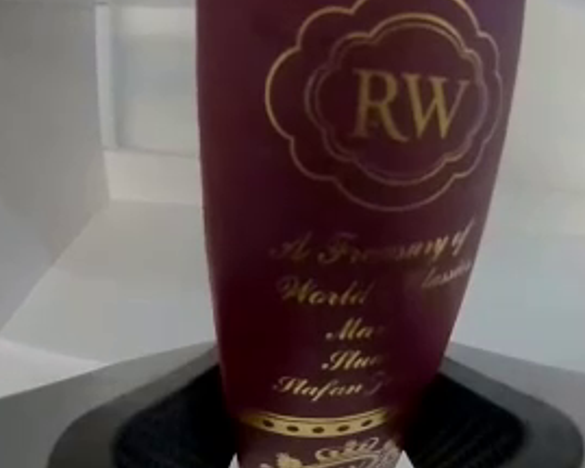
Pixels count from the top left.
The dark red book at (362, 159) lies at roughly 0.04 m from the camera.
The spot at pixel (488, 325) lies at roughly 0.31 m from the camera.
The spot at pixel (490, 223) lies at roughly 0.45 m from the camera.
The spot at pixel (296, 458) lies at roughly 0.07 m from the camera.
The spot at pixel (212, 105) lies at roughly 0.04 m from the camera.
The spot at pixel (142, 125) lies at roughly 0.41 m from the camera.
